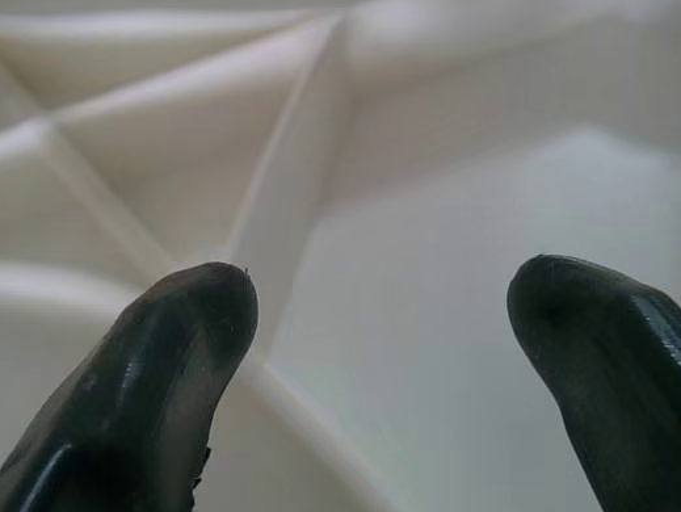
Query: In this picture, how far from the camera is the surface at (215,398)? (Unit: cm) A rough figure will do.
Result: 9 centimetres
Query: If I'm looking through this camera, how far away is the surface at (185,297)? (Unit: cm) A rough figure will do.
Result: 8 centimetres
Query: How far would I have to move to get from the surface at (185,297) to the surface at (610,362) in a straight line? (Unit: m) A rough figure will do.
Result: 0.06 metres
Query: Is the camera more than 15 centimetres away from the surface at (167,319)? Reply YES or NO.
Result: NO
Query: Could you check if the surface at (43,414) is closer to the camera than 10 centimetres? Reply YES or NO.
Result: YES
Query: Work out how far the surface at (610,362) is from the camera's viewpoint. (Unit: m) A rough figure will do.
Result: 0.07 metres
